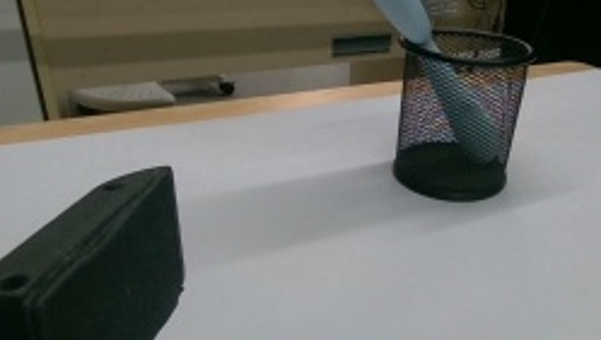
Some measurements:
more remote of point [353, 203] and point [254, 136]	point [254, 136]
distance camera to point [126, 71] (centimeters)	146.0
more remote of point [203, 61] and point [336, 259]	point [203, 61]
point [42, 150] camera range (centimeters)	41.4
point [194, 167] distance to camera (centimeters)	38.9
